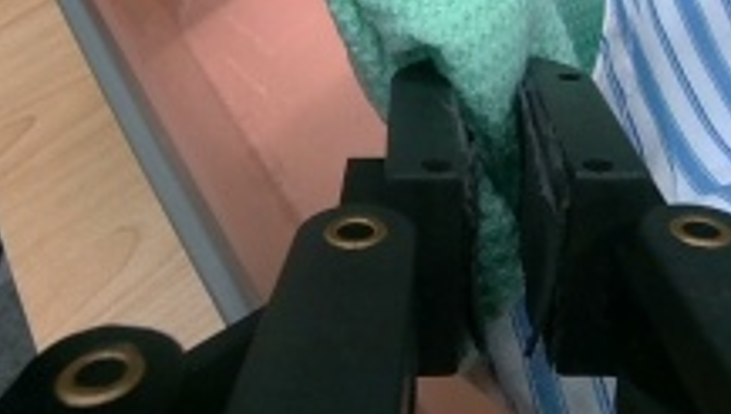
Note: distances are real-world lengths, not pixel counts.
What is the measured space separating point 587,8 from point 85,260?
175 millimetres

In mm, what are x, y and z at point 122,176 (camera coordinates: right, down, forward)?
(-78, -10, 247)

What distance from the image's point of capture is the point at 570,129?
0.085 metres

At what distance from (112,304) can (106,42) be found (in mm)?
103

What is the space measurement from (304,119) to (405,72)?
0.131m

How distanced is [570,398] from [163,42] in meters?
0.177

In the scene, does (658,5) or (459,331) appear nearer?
(459,331)

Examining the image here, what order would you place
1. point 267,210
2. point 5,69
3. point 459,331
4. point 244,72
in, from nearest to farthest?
1. point 459,331
2. point 267,210
3. point 244,72
4. point 5,69

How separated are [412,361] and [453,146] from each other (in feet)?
0.095

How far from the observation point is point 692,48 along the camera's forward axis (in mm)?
129

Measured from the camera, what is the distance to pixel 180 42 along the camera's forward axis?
250 millimetres

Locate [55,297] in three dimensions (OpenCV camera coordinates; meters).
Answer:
(-0.094, 0.027, 0.237)

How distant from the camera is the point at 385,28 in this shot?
9.9 centimetres

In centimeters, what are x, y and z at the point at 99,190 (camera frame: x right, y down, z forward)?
(-8.6, -0.6, 24.8)

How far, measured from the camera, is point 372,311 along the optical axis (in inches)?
2.59

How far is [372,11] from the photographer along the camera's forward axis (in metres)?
0.100

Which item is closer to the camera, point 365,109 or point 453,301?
point 453,301

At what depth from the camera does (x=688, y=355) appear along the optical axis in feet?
0.199

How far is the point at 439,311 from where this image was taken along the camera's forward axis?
0.086 metres

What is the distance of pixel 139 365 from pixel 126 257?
17.8cm

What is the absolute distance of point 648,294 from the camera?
0.069m

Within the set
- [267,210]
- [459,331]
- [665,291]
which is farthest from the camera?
[267,210]

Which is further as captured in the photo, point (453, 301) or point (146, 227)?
point (146, 227)
